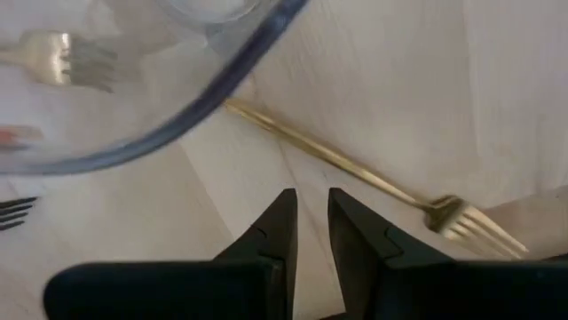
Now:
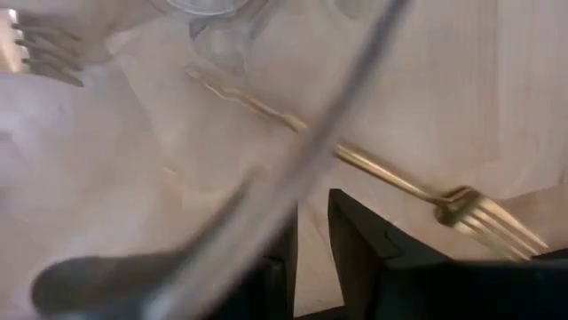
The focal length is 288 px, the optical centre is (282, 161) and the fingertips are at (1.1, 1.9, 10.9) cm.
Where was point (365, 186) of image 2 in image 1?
[359, 192]
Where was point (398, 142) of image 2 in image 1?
[388, 153]
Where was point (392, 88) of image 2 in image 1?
[380, 104]
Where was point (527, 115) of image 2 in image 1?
[501, 130]
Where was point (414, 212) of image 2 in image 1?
[405, 219]
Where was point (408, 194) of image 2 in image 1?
[399, 201]
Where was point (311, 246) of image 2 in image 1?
[309, 251]
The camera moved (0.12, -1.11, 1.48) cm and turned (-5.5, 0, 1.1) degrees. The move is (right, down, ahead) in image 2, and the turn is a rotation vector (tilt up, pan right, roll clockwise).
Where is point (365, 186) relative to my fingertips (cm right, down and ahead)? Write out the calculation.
Match in image 1: (359, 192)
Lens distortion: small
With the camera's turn undone = (359, 192) rotated by (5.5, 0, -1.1) degrees = (359, 163)
Shift in y = 163 - 186 = -23 px
Pixels from centre = 163 - 161 = 2 px
Depth = (focal length × move down - pixels from centre × move ahead) / shift = (288 × (-1.11) - 2 × 1.48) / (-23) = (-319.68 - 2.96) / (-23) = -322.64 / (-23) = 14.0 cm
Right of the camera = (x - centre x) × depth / focal length = (365 - 282) × 14.0 / 288 = 4.0 cm
Down from the camera = (y - centre y) × depth / focal length = (186 - 161) × 14.0 / 288 = 1.2 cm
From the fingertips = (right, down, depth) - fingertips = (4.0, 1.2, 14.0) - (1.1, 1.9, 10.9) = (2.9, -0.7, 3.1) cm
Between the fingers? no
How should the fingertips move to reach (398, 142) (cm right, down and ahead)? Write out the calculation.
Match in image 1: (388, 153)
Lens distortion: small
With the camera's turn undone = (388, 153) rotated by (5.5, 0, -1.1) degrees = (388, 123)
Shift in y = 123 - 142 = -19 px
Pixels from centre = 123 - 161 = -38 px
Depth = (focal length × move down - pixels from centre × move ahead) / shift = (288 × (-1.11) - (-38) × 1.48) / (-19) = (-319.68 - (-56.24)) / (-19) = -263.44 / (-19) = 13.9 cm
Right of the camera = (x - centre x) × depth / focal length = (398 - 282) × 13.9 / 288 = 5.6 cm
Down from the camera = (y - centre y) × depth / focal length = (142 - 161) × 13.9 / 288 = -0.9 cm
From the fingertips = (right, down, depth) - fingertips = (5.6, -0.9, 13.9) - (1.1, 1.9, 10.9) = (4.5, -2.8, 3.0) cm
Between the fingers? no
